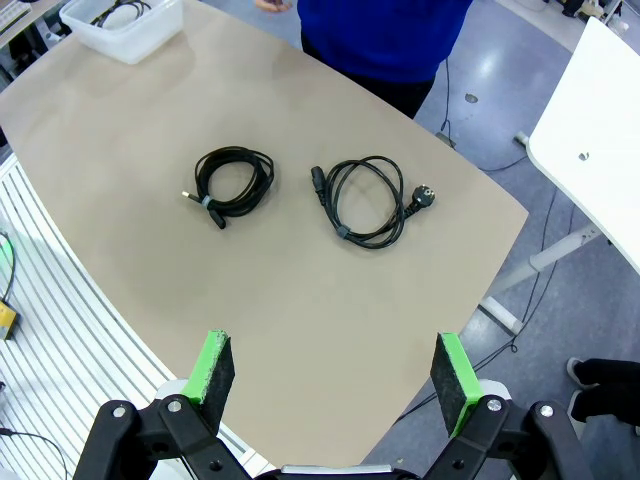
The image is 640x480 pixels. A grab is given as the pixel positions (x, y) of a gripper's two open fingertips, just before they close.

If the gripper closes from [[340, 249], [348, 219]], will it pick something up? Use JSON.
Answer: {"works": true}

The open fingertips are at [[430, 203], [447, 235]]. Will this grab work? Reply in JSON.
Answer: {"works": false, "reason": "finger_hits_object"}

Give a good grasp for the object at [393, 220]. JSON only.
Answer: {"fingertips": [[377, 220], [392, 254]]}

